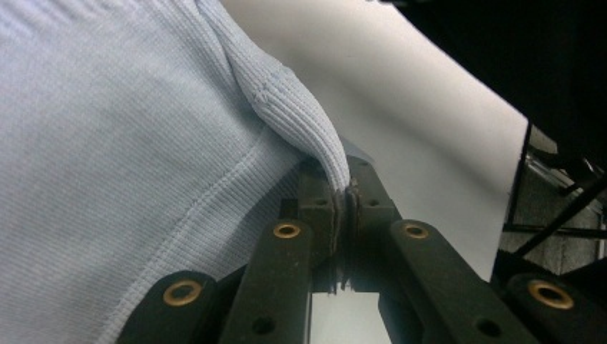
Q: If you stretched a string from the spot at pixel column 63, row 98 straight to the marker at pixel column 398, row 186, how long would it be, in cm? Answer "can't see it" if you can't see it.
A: can't see it
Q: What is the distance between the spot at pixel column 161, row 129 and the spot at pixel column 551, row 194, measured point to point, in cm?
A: 130.1 centimetres.
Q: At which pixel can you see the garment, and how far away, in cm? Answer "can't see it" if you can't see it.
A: column 301, row 116, 10.6 centimetres
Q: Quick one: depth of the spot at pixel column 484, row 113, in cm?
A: 23.2 centimetres.
